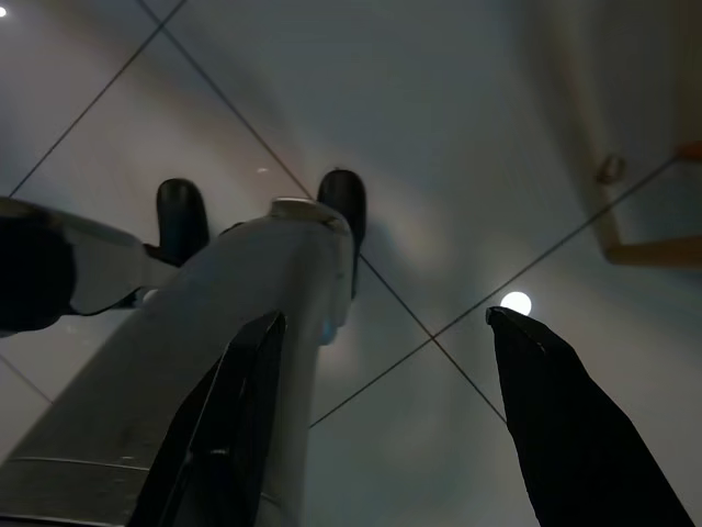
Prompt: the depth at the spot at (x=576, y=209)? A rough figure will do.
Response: roughly 0.59 m

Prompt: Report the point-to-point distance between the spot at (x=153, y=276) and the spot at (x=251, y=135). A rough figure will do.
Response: roughly 0.24 m

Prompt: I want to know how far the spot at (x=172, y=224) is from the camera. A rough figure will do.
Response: roughly 0.60 m

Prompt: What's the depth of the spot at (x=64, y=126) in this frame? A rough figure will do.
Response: roughly 0.63 m

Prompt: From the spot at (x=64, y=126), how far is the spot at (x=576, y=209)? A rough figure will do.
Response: roughly 0.72 m

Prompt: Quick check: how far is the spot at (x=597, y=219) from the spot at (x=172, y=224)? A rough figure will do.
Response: roughly 0.57 m

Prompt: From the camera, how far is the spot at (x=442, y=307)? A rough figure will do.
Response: roughly 0.64 m

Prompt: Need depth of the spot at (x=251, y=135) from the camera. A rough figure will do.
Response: roughly 0.61 m

